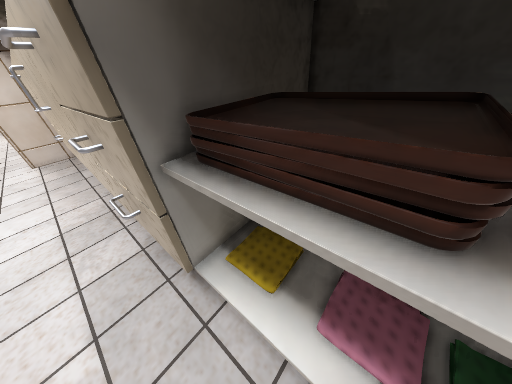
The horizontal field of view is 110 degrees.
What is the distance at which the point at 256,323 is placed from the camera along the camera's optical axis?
36.7 centimetres

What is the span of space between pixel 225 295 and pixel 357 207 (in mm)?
376

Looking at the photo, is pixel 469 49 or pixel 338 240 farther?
pixel 469 49

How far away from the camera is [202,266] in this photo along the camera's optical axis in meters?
0.485

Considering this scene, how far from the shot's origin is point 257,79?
446mm

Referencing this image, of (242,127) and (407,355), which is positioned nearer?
(242,127)

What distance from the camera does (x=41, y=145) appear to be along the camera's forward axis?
1.497 m

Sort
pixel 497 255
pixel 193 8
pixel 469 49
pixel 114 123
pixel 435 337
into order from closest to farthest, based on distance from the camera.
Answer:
pixel 497 255
pixel 114 123
pixel 193 8
pixel 435 337
pixel 469 49

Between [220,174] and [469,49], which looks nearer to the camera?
[220,174]

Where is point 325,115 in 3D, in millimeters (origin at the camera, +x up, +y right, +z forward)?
(111, 101, 261)

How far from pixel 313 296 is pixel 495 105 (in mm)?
407

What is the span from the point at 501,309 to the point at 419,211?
0.071 meters

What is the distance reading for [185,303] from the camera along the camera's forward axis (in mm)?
522

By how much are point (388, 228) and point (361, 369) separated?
0.305 metres

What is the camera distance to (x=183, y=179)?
0.291 m

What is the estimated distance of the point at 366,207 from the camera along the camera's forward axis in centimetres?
15.9

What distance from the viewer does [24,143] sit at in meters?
1.428

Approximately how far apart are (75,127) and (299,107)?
0.670 metres

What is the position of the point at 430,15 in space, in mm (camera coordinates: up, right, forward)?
(393, 388, 401)

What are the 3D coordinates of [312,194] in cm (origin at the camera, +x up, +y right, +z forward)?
(-0.3, 6.1, 19.4)

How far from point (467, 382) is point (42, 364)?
0.853 meters

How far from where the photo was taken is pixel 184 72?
0.314 metres

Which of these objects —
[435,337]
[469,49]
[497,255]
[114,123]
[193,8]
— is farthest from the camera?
[469,49]
